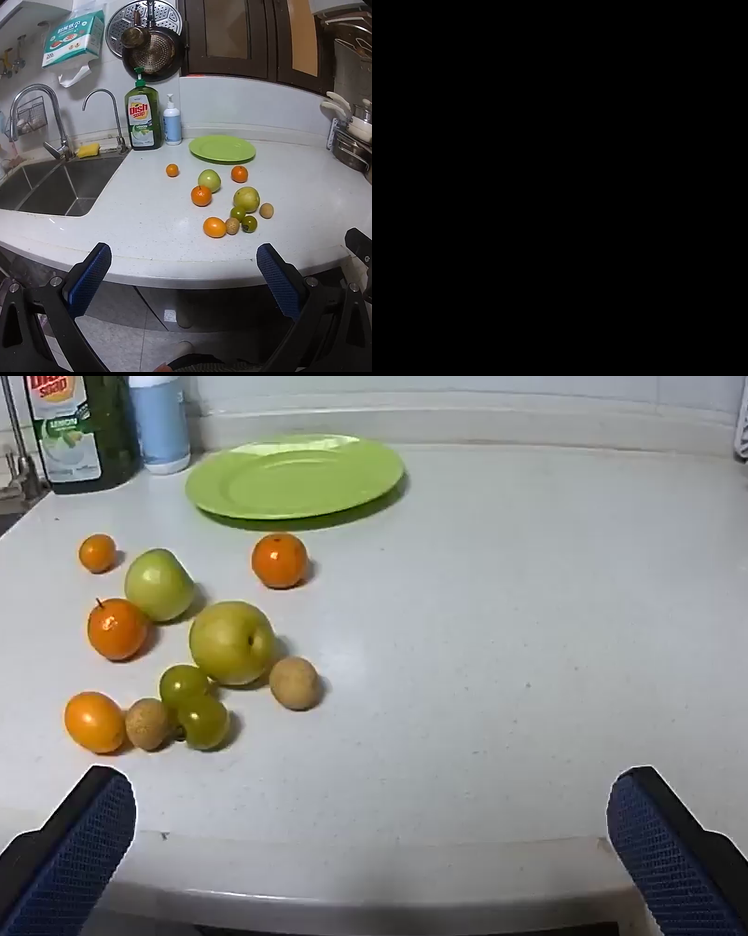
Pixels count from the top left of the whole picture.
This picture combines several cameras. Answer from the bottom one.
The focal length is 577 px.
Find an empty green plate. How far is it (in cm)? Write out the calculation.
Pixel: (297, 477)
Endpoints: (190, 502), (400, 457)
Apparent size = √((400 - 190)² + (502 - 457)²) = 215 px
Real size ≈ 21.9 cm
Depth = focal length × real size / apparent size = 577 × 21.9 / 215 = 58.8 cm
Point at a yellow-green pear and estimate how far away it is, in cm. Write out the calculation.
Pixel: (231, 643)
Endpoints: (213, 606), (251, 682)
Apparent size = √((251 - 213)² + (682 - 606)²) = 85 px
Real size ≈ 4.9 cm
Depth = focal length × real size / apparent size = 577 × 4.9 / 85 = 33.3 cm
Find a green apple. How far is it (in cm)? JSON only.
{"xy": [159, 585], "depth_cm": 37.0}
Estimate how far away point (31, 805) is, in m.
0.256
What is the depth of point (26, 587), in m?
0.442
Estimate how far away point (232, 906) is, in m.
0.224
